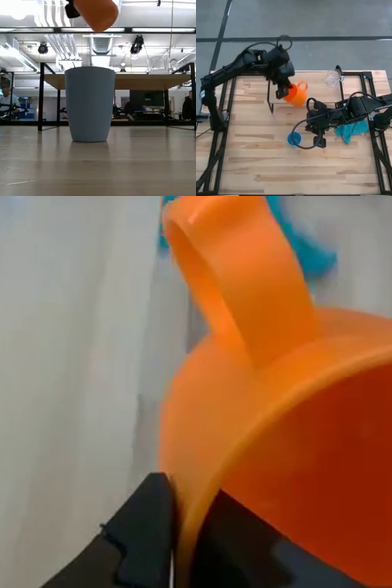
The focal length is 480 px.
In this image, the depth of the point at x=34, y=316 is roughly 29.1 centimetres.
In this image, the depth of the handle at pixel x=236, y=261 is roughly 9.0 centimetres.
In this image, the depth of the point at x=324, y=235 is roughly 56.1 centimetres.
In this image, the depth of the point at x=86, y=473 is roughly 26.9 centimetres.
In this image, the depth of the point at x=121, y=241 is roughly 32.4 centimetres.
